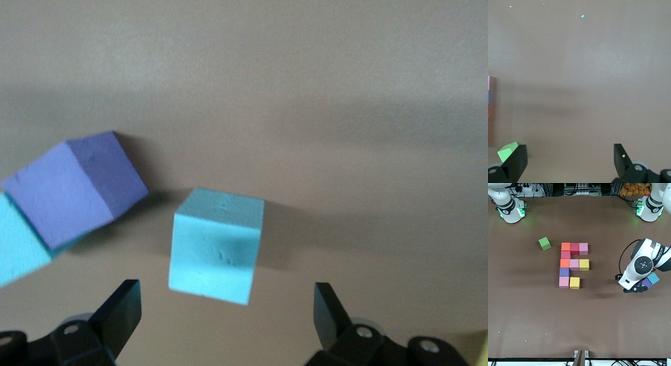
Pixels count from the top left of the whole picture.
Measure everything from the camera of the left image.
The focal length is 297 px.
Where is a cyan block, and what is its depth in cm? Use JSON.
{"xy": [217, 245], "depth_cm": 19.8}
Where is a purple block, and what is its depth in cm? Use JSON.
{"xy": [77, 187], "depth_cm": 19.5}
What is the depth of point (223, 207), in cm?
22.0
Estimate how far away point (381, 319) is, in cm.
27.2
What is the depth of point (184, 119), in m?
0.234
